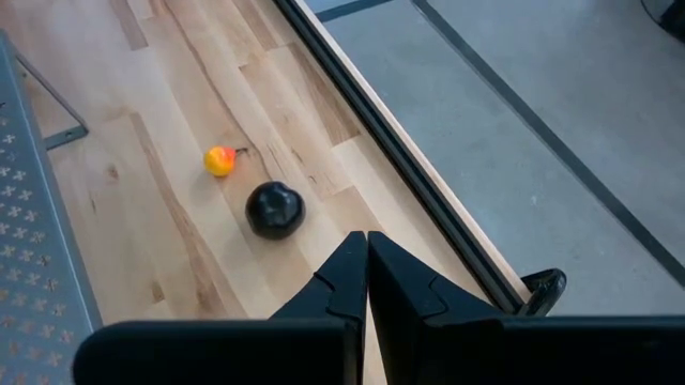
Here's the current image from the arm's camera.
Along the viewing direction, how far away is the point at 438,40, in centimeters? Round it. 176 centimeters, roughly.
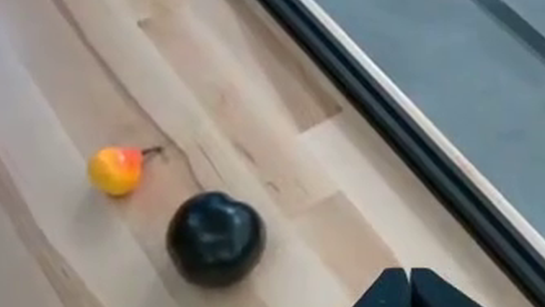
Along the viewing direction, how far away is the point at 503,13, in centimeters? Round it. 172 centimeters, roughly.
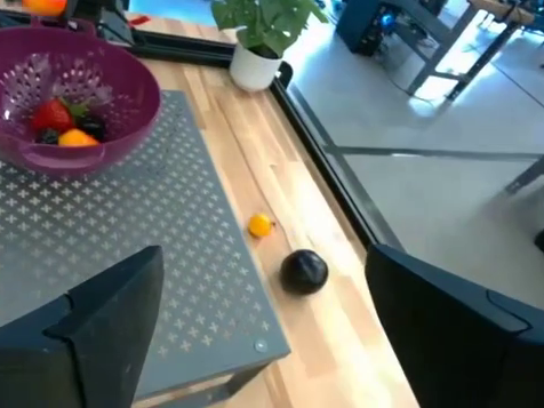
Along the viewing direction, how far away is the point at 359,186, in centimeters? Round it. 219 centimeters, roughly.
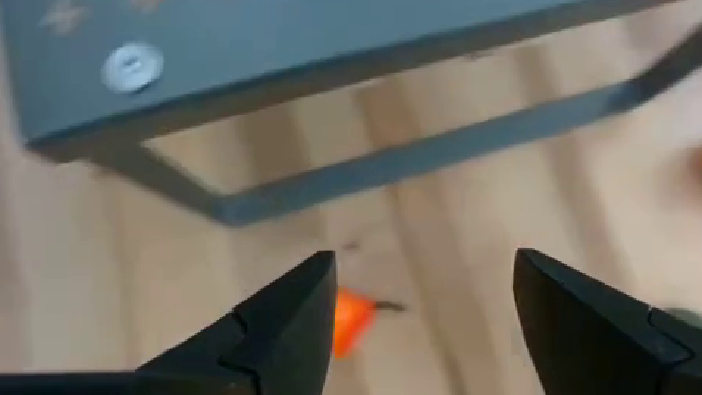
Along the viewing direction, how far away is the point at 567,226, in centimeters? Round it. 22 centimeters, roughly.
